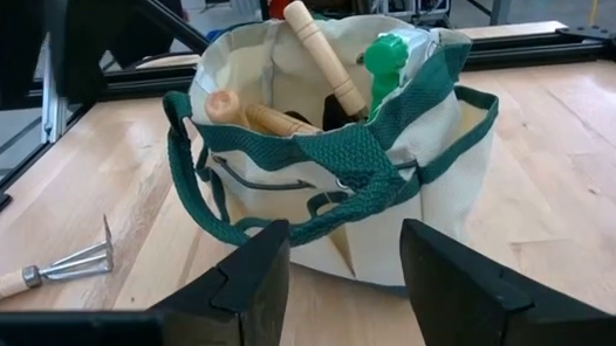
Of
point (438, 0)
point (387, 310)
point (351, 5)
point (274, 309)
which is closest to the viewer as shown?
point (274, 309)

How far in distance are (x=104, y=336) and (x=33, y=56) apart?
21.3 cm

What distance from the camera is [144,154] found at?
416 mm

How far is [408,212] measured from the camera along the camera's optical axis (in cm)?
18.0

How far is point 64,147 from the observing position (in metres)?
0.450

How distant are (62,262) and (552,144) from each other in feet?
1.449

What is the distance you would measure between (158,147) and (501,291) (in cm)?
41.6

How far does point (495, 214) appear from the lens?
298mm

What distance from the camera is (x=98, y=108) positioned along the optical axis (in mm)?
532

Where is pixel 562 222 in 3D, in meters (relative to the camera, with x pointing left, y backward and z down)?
(-0.192, -0.285, 0.037)

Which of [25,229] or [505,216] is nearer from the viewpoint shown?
[505,216]

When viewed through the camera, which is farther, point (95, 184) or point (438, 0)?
point (438, 0)

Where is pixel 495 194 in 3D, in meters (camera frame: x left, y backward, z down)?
(-0.157, -0.317, 0.018)

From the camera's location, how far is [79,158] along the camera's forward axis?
0.427 meters

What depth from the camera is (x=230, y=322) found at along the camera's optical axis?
55 mm

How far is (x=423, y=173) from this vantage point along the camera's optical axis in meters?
0.170

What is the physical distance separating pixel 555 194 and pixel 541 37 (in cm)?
31.8

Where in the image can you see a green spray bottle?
(389,64)
